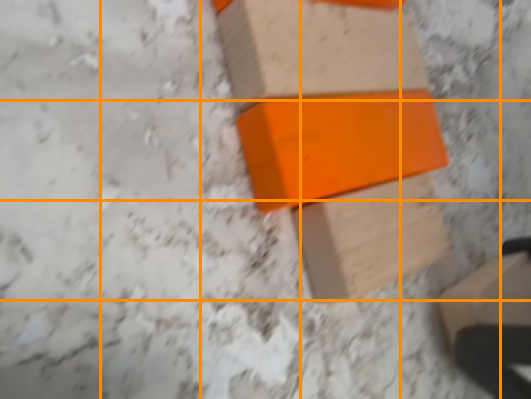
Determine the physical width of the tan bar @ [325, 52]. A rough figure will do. 3 centimeters
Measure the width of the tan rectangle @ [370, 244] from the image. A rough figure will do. 3 centimeters
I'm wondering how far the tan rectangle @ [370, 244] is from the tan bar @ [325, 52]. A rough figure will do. 6 centimeters
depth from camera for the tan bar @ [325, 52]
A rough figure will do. 16 centimeters
